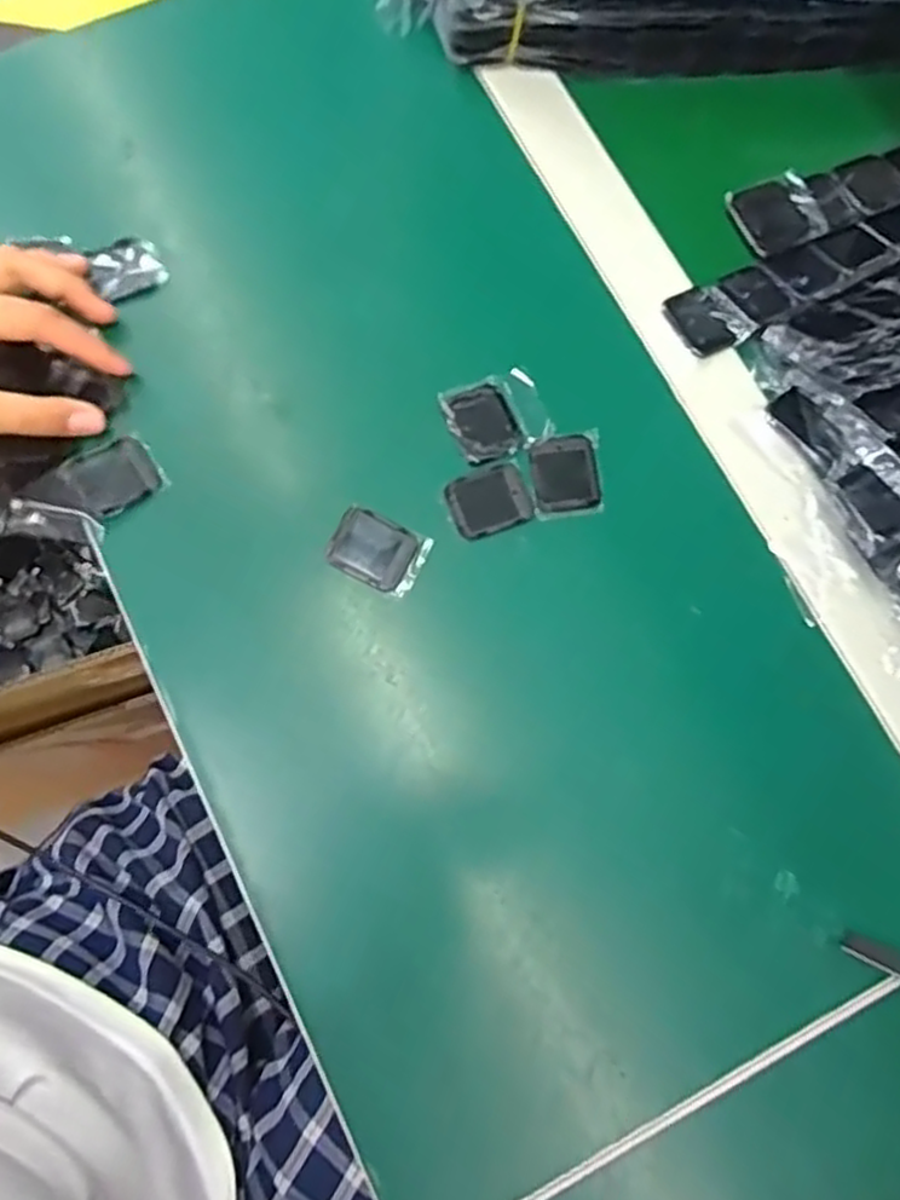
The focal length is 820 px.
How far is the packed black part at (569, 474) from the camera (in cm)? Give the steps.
Edges: (558, 435), (570, 513)
True span ≈ 4.0 cm
Span in pixels = sqrt((570 - 558)^2 + (513 - 435)^2) = 79 px
Distance from the camera = focal length * true span / span in pixels = 820 * 4.0 / 79 = 41.5 cm
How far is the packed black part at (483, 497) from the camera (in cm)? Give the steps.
Edges: (451, 516), (525, 486)
True span ≈ 4.1 cm
Span in pixels = sqrt((525 - 451)^2 + (516 - 486)^2) = 80 px
Distance from the camera = focal length * true span / span in pixels = 820 * 4.1 / 80 = 42.0 cm
